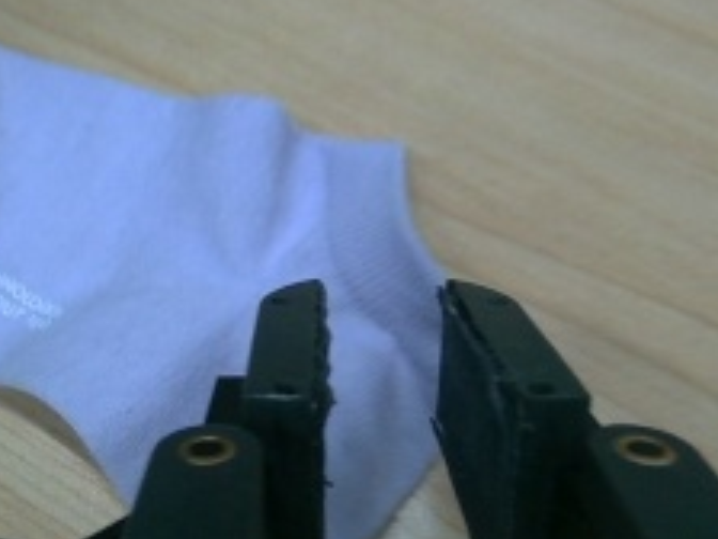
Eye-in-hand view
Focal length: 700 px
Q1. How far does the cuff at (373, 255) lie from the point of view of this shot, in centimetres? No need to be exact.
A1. 14 cm.

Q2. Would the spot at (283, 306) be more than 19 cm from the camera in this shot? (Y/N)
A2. N.

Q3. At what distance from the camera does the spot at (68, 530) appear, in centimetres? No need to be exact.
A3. 12 cm.

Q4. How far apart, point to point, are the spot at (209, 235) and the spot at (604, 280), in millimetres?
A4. 80 mm.

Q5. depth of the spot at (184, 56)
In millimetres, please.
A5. 185 mm.

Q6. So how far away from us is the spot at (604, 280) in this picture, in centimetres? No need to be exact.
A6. 14 cm.

